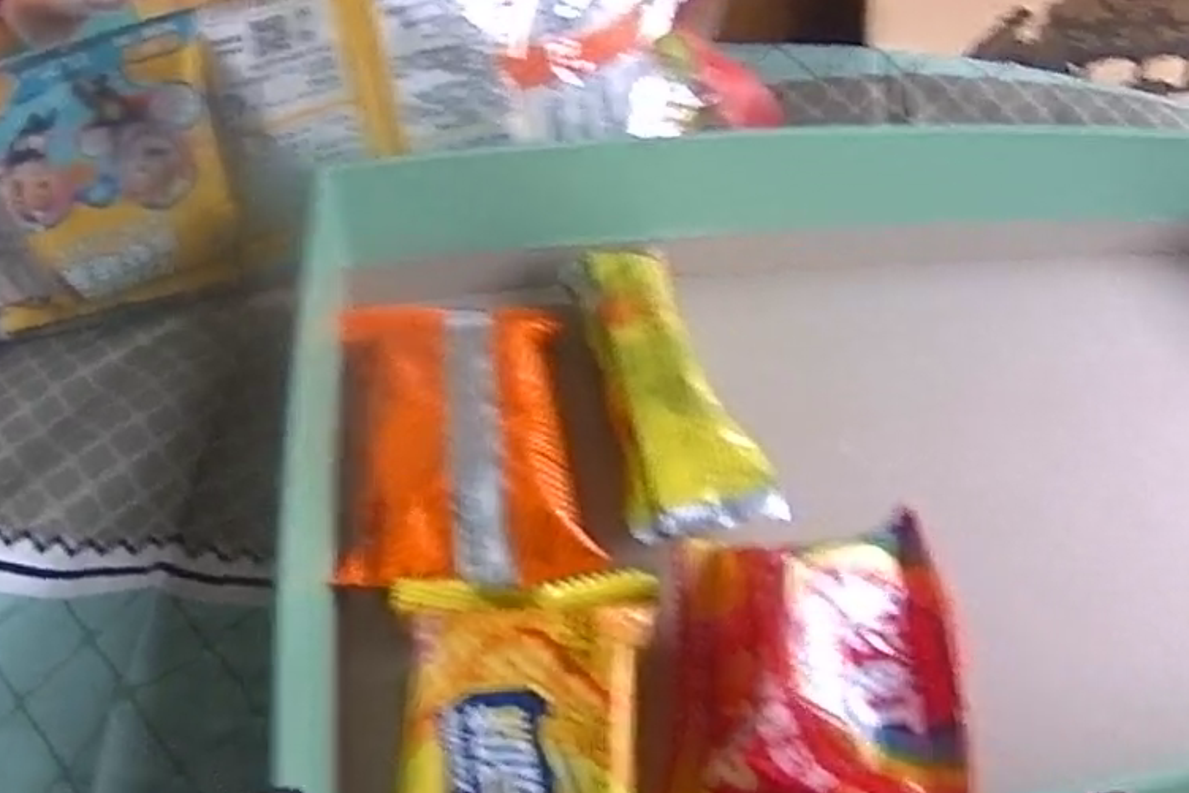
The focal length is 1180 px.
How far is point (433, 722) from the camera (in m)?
0.258
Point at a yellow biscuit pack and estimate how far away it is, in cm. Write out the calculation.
Pixel: (516, 754)
Endpoints: (405, 728), (636, 724)
Span in pixels = sqrt((636 - 405)**2 + (728 - 724)**2) = 231 px
True span ~ 5.2 cm
Distance = focal length * true span / span in pixels = 1180 * 5.2 / 231 = 26.6 cm
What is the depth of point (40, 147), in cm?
33.1
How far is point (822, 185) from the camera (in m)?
0.385
